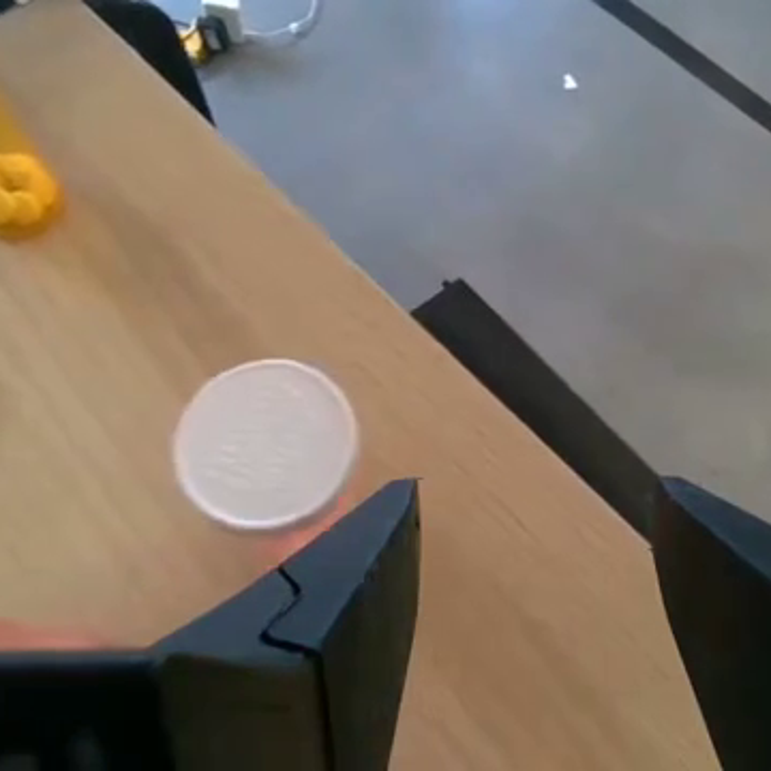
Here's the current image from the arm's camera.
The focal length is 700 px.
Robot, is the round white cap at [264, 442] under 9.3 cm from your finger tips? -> yes
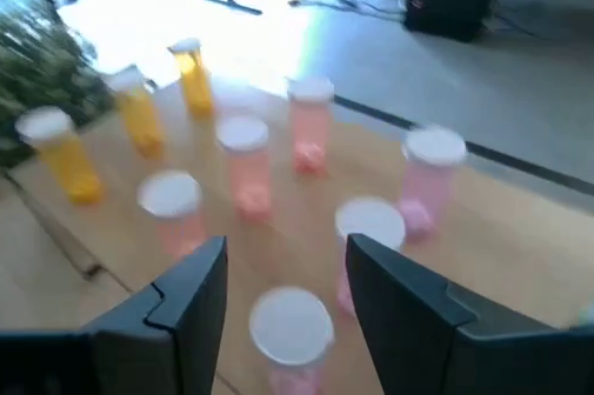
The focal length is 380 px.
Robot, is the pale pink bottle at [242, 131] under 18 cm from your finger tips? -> yes
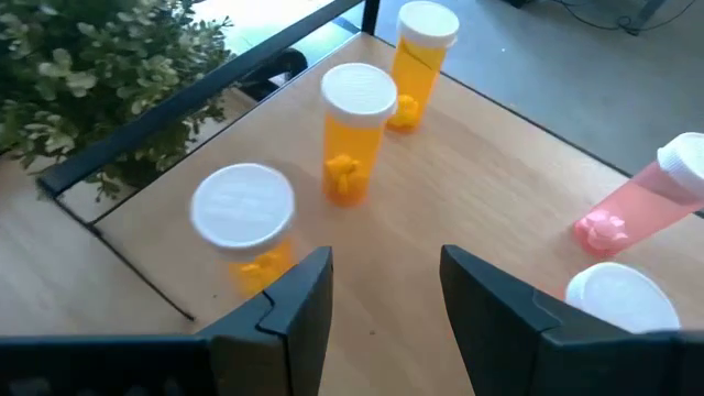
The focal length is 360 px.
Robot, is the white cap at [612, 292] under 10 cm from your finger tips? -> yes
